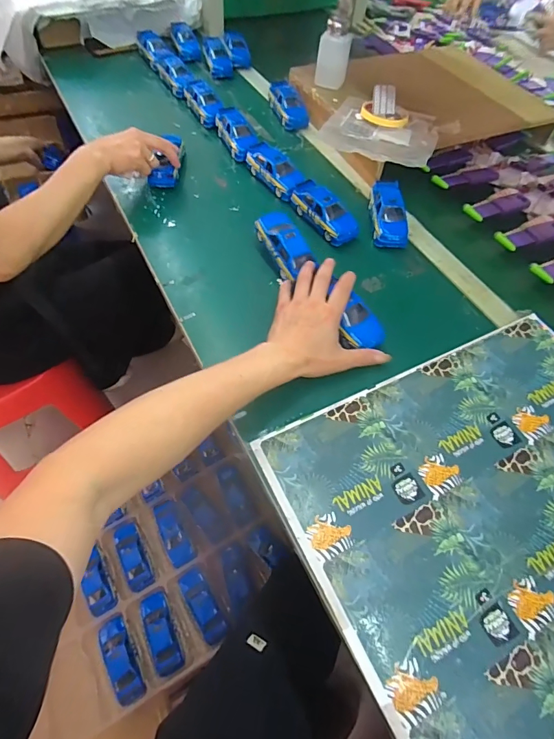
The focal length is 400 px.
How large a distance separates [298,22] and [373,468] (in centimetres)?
137.2

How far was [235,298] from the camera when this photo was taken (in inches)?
23.29

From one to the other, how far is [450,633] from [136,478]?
1.043ft

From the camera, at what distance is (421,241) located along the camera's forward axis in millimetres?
669

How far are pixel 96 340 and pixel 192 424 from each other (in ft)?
1.830

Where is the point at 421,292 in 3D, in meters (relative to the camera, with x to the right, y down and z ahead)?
(0.213, -0.113, 0.591)

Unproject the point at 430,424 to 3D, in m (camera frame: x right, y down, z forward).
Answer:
(0.184, 0.066, 0.483)

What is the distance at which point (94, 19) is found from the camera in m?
0.900

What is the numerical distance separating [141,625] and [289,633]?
33.6 centimetres

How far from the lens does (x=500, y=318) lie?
22.79 inches

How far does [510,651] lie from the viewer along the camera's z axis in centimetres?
36.5

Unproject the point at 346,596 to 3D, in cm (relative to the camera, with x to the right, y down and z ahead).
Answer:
(6.6, 21.6, 38.1)

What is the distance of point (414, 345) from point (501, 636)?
1.074 feet

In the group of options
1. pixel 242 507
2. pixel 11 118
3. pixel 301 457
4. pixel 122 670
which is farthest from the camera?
pixel 11 118

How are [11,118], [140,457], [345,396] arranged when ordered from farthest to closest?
[11,118], [345,396], [140,457]

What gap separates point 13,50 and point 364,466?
3.814ft

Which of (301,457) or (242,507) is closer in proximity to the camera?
(301,457)

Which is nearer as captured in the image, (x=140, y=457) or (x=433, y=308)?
(x=140, y=457)

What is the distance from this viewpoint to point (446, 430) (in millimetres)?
479

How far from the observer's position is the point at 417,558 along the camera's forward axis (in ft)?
1.320

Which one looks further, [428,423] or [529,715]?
[428,423]

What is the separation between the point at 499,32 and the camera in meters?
1.168

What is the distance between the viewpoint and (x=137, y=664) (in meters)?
0.690
